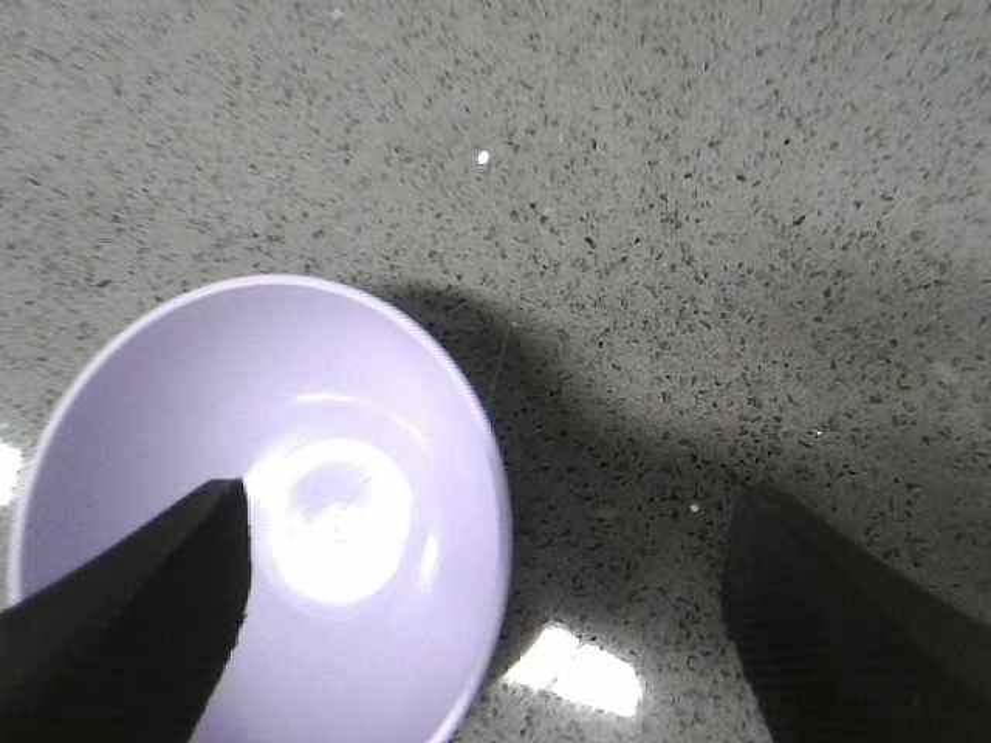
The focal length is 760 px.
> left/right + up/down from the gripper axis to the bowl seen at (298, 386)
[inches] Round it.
2 inches to the left, 1 inch down
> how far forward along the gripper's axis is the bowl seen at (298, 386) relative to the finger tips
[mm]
approximately 111 millimetres
